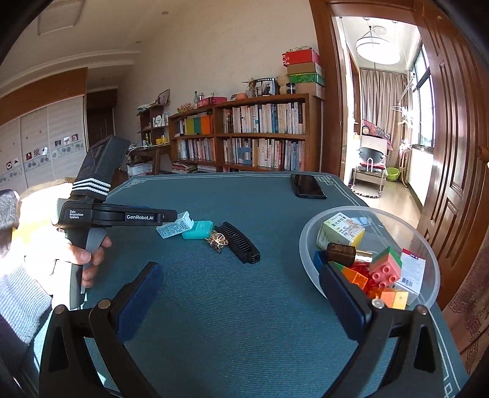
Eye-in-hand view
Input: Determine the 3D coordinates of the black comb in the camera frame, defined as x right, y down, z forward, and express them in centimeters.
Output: (0.1, 5.4, 26.9)
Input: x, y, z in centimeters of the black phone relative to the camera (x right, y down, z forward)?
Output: (16.9, -5.7, 46.5)
